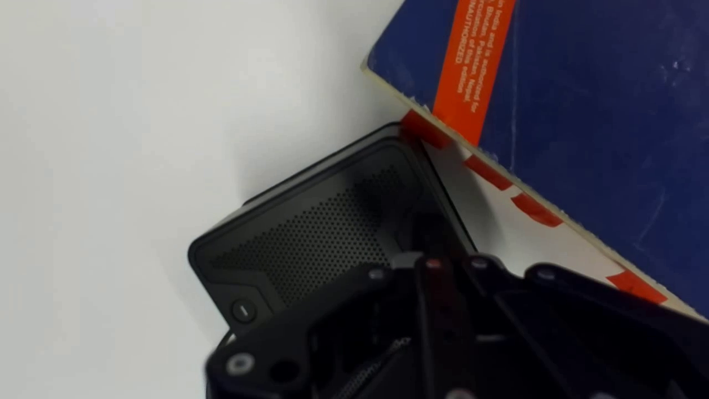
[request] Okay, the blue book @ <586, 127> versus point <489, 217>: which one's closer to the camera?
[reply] The blue book @ <586, 127>.
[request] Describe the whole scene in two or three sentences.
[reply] A black device with a perforated, speaker-like face lies on a white surface, next to a dark blue book with an orange-red printed strip and red marks along its page edges. Dark gripper parts with visible screws reach in from the bottom of the view and cover part of the device.
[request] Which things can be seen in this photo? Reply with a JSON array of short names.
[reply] ["black device with perforated face", "blue book", "orange-red printed strip", "black gripper", "white surface"]
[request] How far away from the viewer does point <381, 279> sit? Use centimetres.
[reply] 11.7cm.
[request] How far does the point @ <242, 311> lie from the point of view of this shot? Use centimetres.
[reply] 19.5cm.
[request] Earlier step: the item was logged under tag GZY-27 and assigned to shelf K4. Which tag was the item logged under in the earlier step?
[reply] The item was logged under tag GZY-27.
